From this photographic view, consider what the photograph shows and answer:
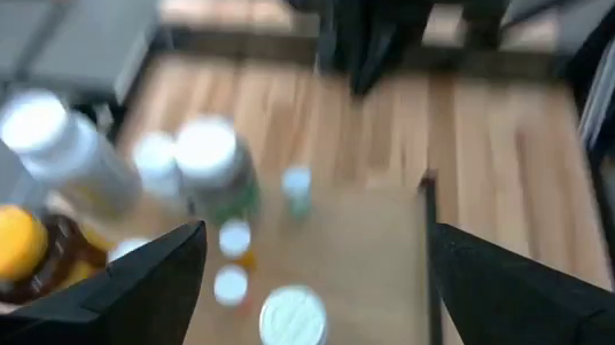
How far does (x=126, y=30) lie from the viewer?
1930mm

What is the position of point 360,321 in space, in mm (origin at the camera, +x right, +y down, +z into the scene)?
(46, 130, 324)

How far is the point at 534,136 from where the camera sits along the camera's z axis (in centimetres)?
57.8

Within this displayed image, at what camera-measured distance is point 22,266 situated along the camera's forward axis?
0.226m

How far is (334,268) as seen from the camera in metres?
0.346

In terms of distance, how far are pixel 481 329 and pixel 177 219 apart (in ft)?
1.100

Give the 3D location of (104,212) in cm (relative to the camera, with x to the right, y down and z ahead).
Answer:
(-20.4, 4.1, 36.3)

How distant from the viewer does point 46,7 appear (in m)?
2.036

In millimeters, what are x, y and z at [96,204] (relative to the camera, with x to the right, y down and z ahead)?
(-203, 31, 347)

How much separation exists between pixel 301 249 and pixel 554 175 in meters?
0.417

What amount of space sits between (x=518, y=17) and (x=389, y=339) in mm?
474

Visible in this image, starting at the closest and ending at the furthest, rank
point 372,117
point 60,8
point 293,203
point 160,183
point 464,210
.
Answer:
point 160,183, point 293,203, point 464,210, point 372,117, point 60,8

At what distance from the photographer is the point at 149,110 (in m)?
0.618

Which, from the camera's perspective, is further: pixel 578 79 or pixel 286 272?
pixel 578 79

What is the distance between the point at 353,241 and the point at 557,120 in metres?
0.438

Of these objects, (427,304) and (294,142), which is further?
(294,142)

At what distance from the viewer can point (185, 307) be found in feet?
0.289

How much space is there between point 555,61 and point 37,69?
2.179m

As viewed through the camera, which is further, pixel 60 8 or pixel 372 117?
pixel 60 8

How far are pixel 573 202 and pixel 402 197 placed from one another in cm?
31.5

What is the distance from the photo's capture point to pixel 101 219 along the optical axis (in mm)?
371

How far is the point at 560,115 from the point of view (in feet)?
1.952

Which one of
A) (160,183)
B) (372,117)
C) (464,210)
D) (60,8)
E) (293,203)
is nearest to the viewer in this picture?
(160,183)
